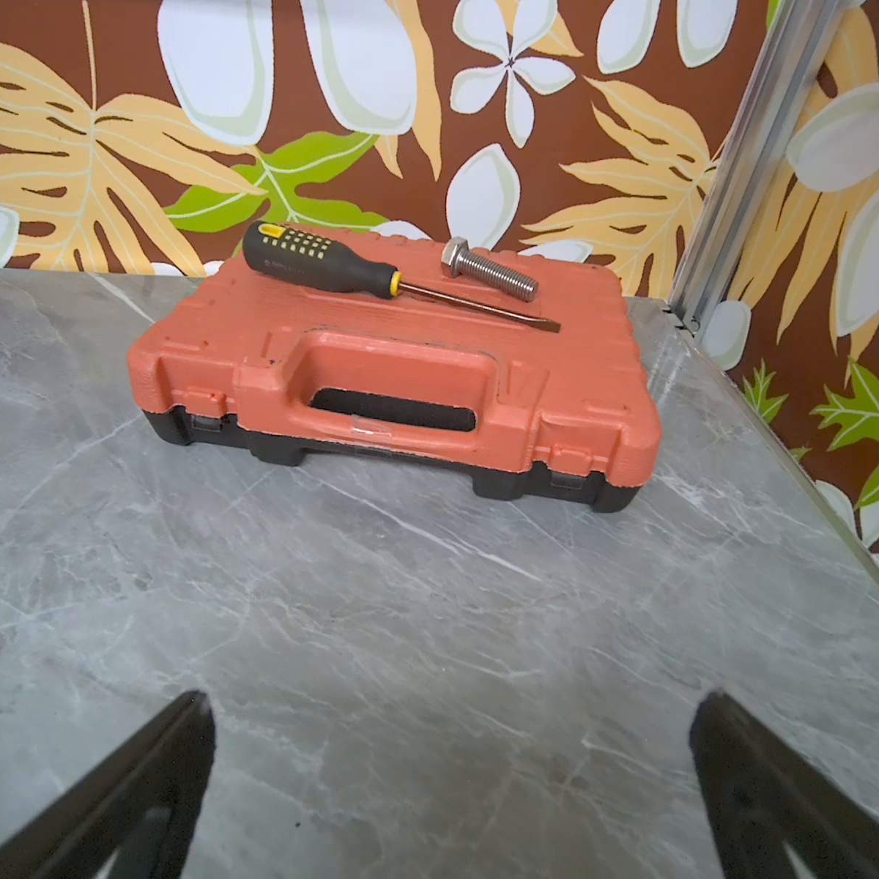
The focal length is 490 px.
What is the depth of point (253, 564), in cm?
22.7
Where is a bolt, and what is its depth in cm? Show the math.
Location: (488, 265)
Edge pixels: (444, 249), (532, 301)
Apparent span = √((532 - 444)² + (301 - 249)²) = 102 px
True span ≈ 6.5 cm
Depth = focal length × true span / apparent span = 490 × 6.5 / 102 = 31.2 cm
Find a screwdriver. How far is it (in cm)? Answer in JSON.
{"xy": [352, 269], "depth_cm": 28.5}
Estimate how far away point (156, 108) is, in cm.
38.1
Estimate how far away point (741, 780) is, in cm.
8.1
